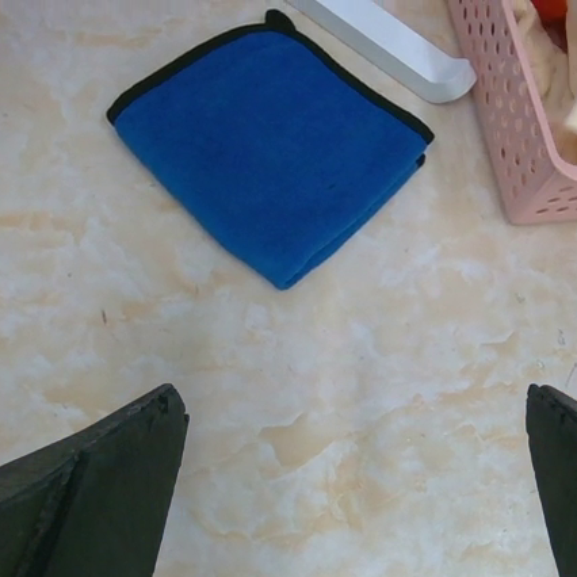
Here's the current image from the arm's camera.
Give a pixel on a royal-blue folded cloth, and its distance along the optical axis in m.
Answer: x=272, y=141, 0.377 meters
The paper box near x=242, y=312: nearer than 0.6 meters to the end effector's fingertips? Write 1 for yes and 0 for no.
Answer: I can't see the paper box here.
